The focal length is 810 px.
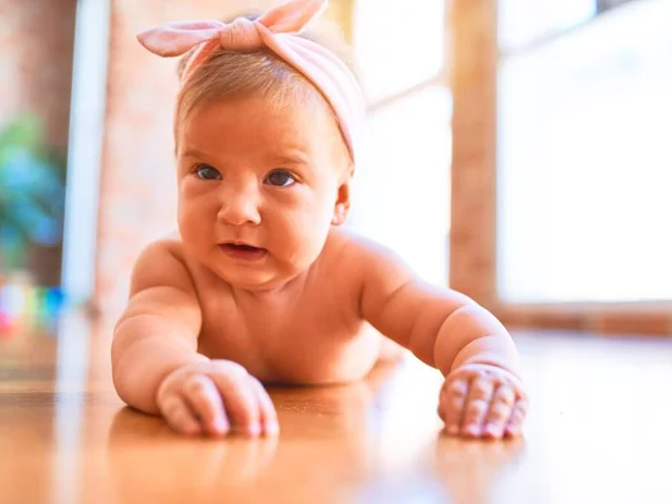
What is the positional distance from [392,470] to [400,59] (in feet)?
14.1

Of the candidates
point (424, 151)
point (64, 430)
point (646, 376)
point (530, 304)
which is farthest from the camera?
point (424, 151)

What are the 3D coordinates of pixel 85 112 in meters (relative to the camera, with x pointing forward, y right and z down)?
(6.09, -1.89, -1.05)

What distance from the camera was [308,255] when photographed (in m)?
0.97

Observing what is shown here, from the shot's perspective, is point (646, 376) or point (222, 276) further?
point (646, 376)

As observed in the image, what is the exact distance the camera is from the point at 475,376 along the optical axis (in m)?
0.74

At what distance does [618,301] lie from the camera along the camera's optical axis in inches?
109

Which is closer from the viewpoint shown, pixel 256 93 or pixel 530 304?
pixel 256 93

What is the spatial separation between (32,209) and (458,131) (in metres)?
3.73

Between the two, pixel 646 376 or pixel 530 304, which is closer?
pixel 646 376

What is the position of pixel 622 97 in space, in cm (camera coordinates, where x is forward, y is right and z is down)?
(276, 98, -53)

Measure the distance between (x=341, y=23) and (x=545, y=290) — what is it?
8.78 feet

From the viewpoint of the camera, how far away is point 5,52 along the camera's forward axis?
20.9 ft

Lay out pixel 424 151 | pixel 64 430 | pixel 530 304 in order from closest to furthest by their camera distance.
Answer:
pixel 64 430 < pixel 530 304 < pixel 424 151

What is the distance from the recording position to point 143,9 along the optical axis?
5146 millimetres

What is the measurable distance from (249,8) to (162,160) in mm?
1138

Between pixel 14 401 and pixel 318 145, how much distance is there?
0.45 m

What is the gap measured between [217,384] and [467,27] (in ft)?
11.0

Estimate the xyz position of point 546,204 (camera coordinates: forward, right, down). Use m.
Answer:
(3.19, 0.84, -0.19)

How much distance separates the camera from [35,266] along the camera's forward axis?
639cm

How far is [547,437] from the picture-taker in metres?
0.70

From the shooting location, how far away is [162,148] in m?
5.18

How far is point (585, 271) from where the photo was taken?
2.95 meters
